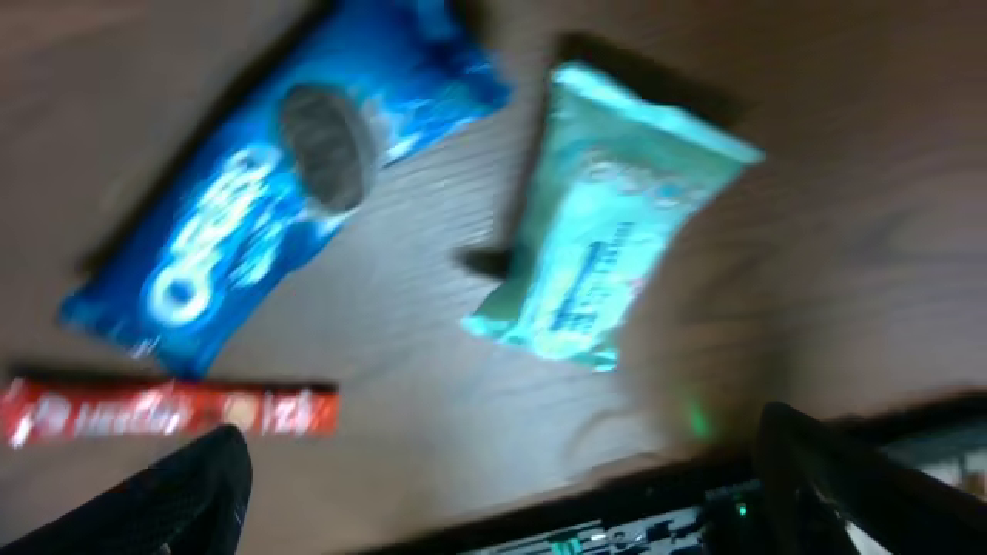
- Which of the blue packet near [238, 225] or the green packet near [639, 162] does not have the other one to its left, from the camera's view?
= the blue packet
- Numbering the items starting from the image's right edge, which gets number 1, the green packet near [639, 162] or the blue packet near [238, 225]?
= the green packet
